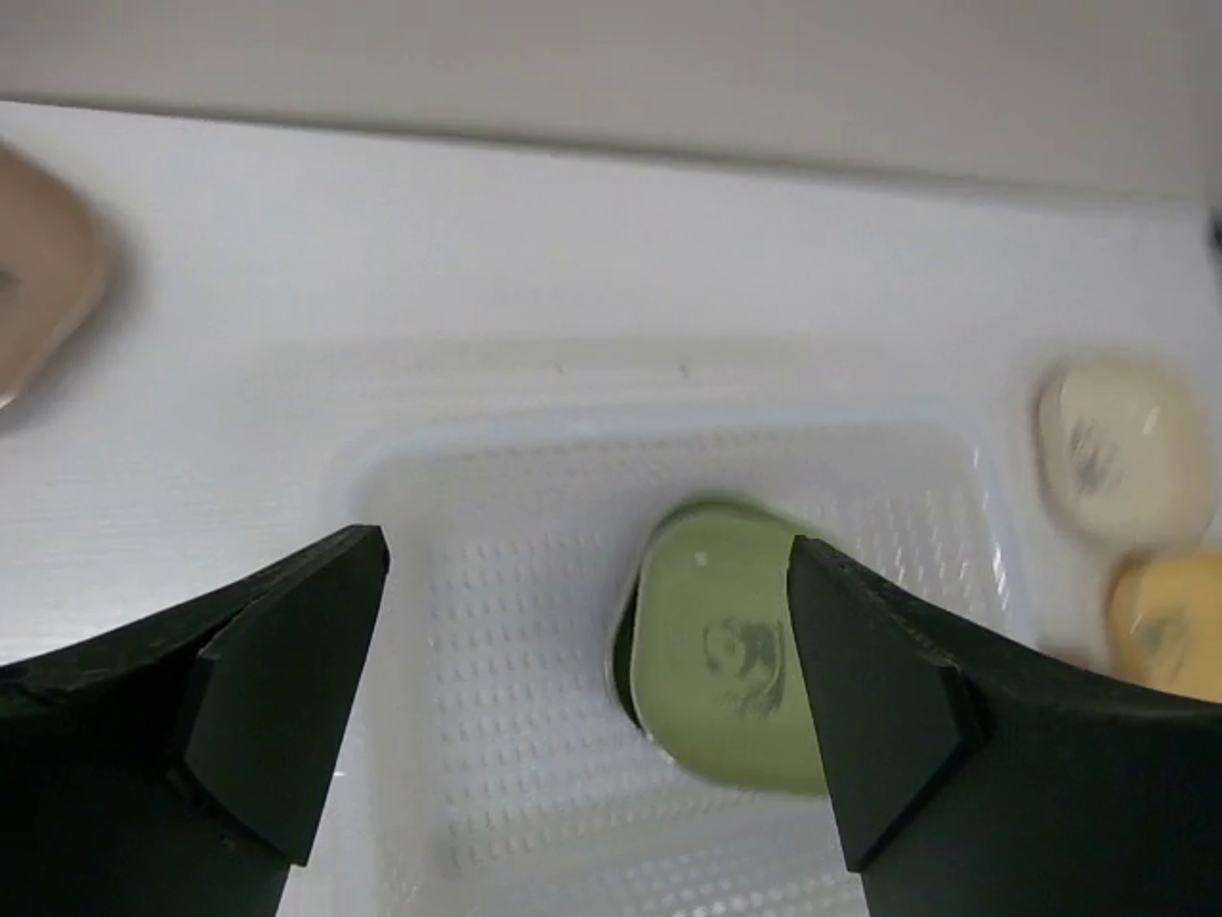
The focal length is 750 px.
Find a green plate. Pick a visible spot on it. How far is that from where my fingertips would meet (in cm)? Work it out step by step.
Where the fingertips would meet: pixel (580, 549), depth ≈ 14.9 cm
Green plate: pixel (707, 677), depth ≈ 42.4 cm
Forward = object depth − fingertip depth = 42.4 − 14.9 = 27.5 cm
Right of the fingertips ≈ 6.1 cm
Down from the fingertips ≈ 10.3 cm
Total distance = √(forward² + right² + down²) = √(27.5² + 6.1² + 10.3²) = 30.0 cm
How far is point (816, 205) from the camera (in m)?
0.525
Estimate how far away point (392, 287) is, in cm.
42.6
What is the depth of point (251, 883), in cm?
9.8
